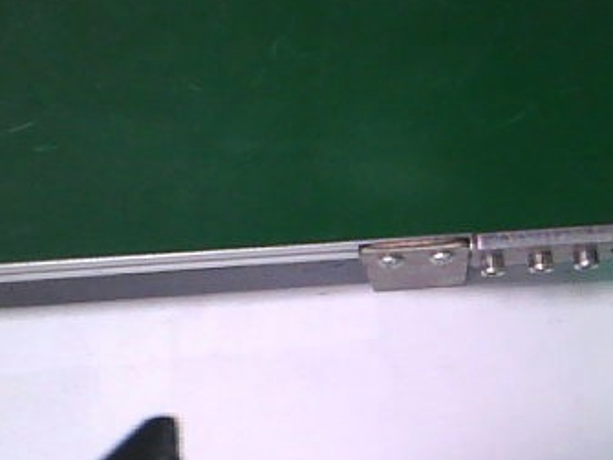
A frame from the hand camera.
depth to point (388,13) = 28.3 centimeters
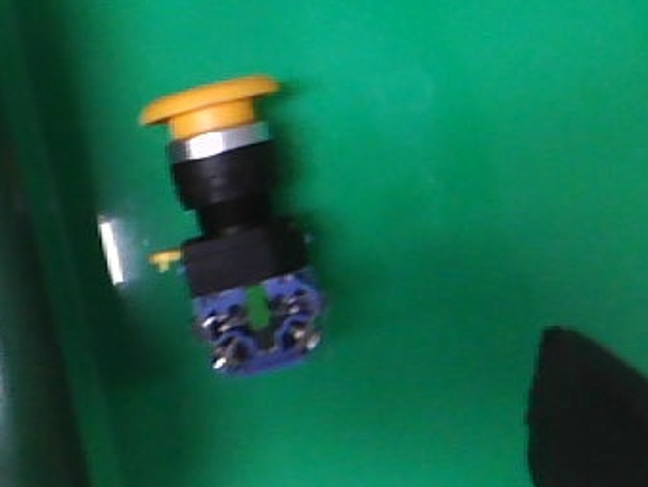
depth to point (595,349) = 11.3 centimeters
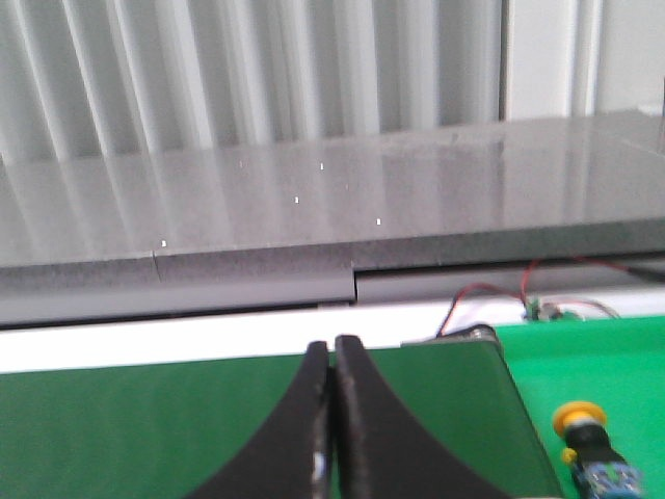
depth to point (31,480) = 32.8 centimeters
